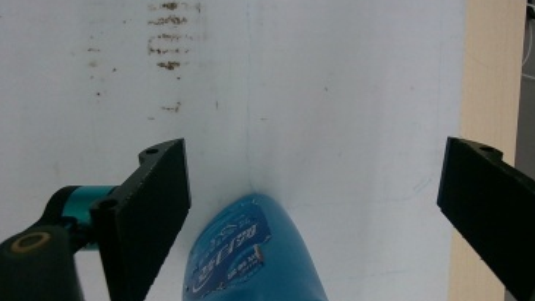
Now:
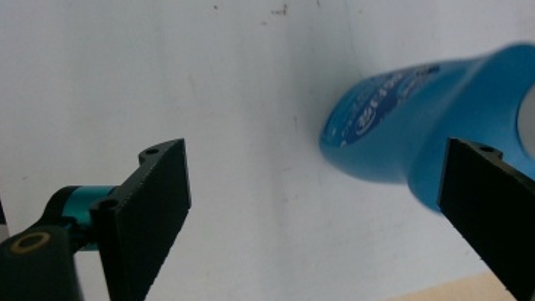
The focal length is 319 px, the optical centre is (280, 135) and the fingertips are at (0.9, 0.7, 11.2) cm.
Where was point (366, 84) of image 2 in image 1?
[245, 205]
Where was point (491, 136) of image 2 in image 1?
out of view
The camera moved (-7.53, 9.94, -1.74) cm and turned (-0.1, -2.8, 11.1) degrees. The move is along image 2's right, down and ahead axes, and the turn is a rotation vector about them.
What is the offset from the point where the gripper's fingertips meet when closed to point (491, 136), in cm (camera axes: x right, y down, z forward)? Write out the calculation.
Match in image 1: out of view, so can't triangulate
Depth: about 12.9 cm
Right of the camera: about 8.7 cm
Down from the camera: about 0.0 cm
Offset = (right, down, depth) - fingertips = (8.7, 0.0, 12.9) - (0.9, 0.7, 11.2) = (7.8, -0.7, 1.7) cm
Is that point where the fingertips would close? no
